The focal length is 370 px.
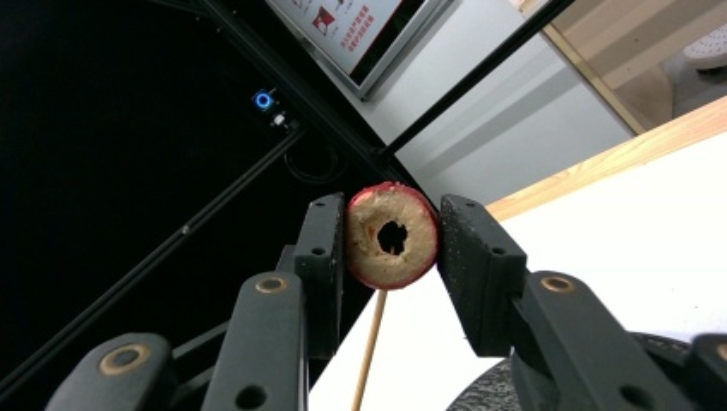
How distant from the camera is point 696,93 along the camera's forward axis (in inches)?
63.41

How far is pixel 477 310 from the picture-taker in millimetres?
79

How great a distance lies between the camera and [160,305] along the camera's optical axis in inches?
43.75

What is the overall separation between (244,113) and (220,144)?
6.87 inches

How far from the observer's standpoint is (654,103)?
1.519 metres

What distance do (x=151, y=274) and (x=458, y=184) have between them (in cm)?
136.6

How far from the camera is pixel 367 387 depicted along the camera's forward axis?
1.337ft

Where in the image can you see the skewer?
[371, 348]

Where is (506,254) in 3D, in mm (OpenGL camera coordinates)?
(28, -10, -73)

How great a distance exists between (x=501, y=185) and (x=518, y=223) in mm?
1411

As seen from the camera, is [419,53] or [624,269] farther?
[419,53]

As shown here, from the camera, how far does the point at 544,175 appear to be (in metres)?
1.619

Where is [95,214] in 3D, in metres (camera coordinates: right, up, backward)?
(-0.806, -0.030, -1.115)

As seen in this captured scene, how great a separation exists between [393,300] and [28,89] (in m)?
1.273

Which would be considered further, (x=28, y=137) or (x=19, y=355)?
(x=28, y=137)

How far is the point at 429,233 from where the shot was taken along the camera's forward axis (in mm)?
106

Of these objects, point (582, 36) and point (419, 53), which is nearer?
point (582, 36)

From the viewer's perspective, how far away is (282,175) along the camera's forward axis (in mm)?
1498

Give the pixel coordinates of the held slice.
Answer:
(391, 235)
